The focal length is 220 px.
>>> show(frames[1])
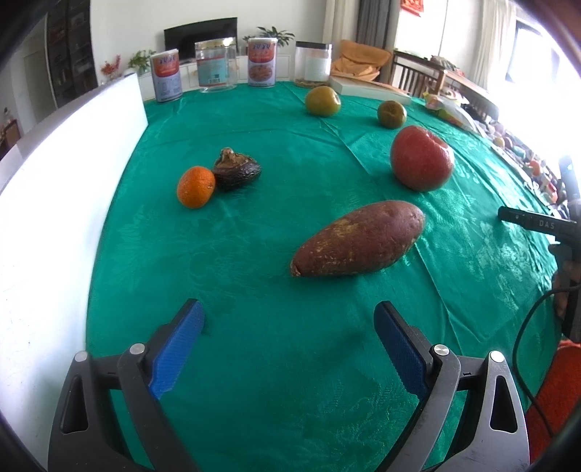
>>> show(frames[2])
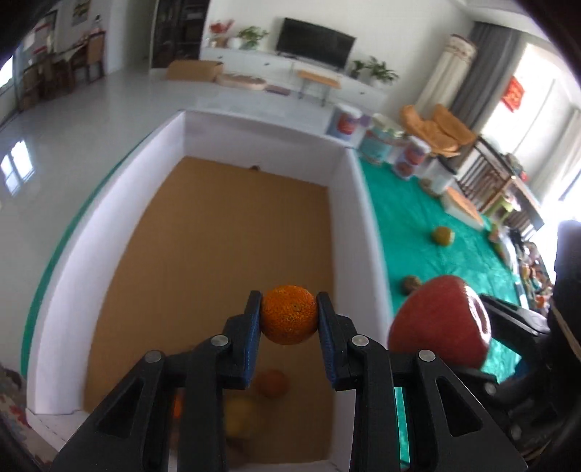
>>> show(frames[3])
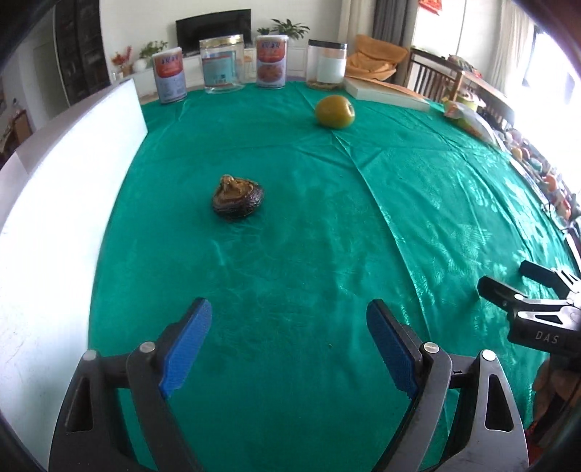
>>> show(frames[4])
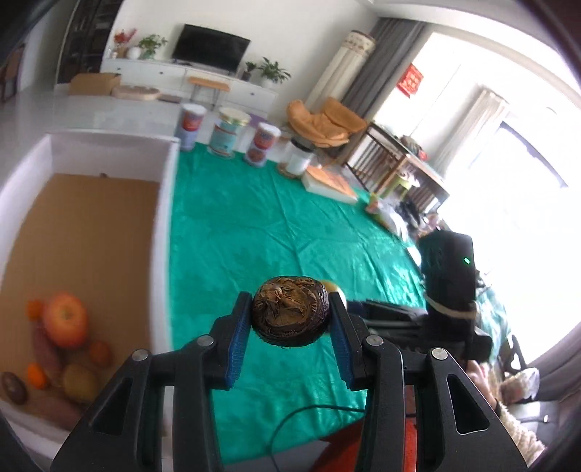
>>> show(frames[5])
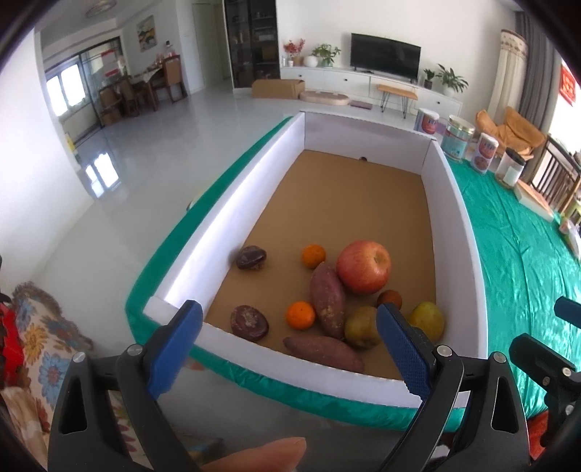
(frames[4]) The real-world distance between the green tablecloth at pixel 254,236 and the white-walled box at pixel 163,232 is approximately 22 centimeters.
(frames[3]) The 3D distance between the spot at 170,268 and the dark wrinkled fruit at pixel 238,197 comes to 7 centimeters.
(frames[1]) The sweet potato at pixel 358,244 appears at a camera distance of 11 centimeters.
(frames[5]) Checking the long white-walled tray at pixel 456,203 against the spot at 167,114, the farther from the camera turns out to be the spot at 167,114.
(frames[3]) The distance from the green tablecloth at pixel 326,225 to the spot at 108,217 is 21 centimeters.
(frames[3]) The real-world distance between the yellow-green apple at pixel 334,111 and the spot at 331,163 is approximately 8 centimeters.
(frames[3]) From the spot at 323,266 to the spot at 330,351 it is 6 centimeters.
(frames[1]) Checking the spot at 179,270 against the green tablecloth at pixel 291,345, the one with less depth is the green tablecloth at pixel 291,345.
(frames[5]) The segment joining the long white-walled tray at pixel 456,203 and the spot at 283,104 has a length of 259 centimeters.
